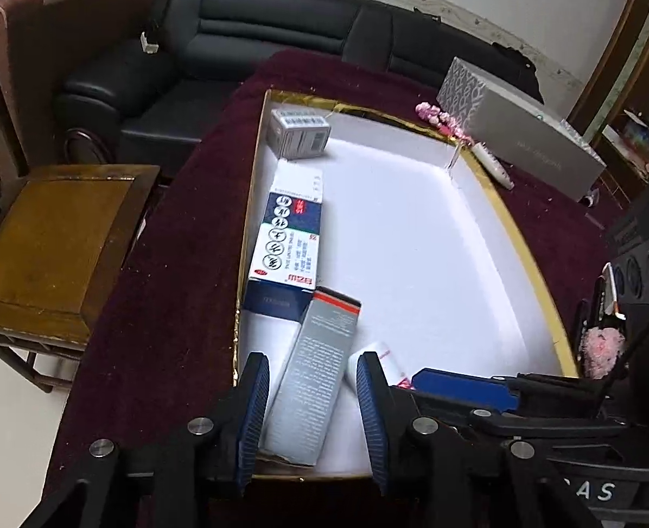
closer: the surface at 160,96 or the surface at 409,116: The surface at 409,116.
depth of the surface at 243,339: 17.1 centimetres.
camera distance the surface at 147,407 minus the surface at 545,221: -24.4 centimetres.
